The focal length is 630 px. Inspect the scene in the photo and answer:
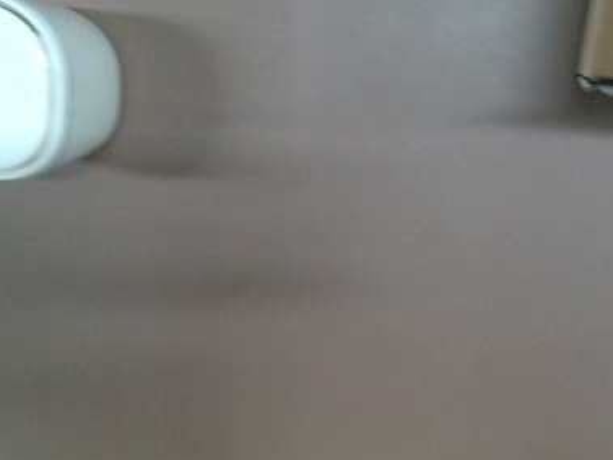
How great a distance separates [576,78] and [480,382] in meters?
0.31

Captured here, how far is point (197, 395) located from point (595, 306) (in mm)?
422

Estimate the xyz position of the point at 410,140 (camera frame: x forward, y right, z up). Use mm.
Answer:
(580, 96, 82)

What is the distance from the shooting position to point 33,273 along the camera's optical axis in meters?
0.65

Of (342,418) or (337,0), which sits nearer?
(337,0)

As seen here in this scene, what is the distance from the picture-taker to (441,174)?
0.58 metres

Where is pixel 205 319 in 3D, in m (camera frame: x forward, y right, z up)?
(0.642, -0.101, -0.091)

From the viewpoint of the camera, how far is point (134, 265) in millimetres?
635

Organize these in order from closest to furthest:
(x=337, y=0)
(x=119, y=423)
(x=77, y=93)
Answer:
(x=77, y=93)
(x=337, y=0)
(x=119, y=423)

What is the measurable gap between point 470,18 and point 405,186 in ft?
0.51

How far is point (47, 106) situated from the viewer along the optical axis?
46.7cm

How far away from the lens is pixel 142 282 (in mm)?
639

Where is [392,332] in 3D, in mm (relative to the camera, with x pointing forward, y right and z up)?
(626, 88, -104)

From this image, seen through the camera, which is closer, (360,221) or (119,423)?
(360,221)

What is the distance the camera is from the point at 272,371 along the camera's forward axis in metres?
0.65

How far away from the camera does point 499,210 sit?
0.59 m

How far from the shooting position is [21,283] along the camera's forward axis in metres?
0.65

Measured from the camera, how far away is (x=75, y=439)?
2.264 feet

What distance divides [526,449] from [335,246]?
1.009 feet

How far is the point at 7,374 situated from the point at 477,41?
57.6 centimetres

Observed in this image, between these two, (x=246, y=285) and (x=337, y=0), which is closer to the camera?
(x=337, y=0)

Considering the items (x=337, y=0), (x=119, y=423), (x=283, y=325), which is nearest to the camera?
(x=337, y=0)

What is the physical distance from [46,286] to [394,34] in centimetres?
41.6
